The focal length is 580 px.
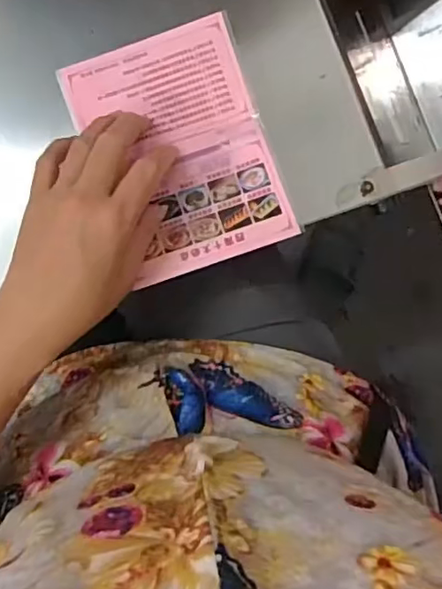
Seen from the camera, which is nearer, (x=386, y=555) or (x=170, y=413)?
(x=386, y=555)

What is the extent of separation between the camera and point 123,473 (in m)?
0.317

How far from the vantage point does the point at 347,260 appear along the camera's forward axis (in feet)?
3.496

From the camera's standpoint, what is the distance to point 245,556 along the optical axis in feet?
0.809

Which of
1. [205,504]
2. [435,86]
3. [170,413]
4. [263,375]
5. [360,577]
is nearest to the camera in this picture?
[360,577]

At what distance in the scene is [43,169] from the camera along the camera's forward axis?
35.5 cm

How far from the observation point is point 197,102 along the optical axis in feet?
1.287

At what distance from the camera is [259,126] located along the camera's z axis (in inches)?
15.50

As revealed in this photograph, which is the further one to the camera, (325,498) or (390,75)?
(390,75)

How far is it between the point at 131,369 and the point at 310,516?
193 millimetres

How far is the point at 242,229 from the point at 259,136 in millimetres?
66

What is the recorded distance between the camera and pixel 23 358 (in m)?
0.325

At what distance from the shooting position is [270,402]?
1.352 feet

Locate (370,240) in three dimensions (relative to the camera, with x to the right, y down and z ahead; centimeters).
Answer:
(26.2, -10.2, 106.7)

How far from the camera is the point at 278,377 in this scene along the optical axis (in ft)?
1.431

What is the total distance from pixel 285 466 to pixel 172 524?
7.8cm

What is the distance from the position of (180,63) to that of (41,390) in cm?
27.5

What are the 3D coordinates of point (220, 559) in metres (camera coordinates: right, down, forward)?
(-0.002, 0.100, 0.235)

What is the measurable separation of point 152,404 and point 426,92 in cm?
41.1

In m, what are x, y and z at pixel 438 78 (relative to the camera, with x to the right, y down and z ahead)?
(0.209, -0.213, 0.568)

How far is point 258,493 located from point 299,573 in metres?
0.048

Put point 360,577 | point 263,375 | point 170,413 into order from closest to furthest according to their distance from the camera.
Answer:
1. point 360,577
2. point 170,413
3. point 263,375

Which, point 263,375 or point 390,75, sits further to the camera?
point 390,75
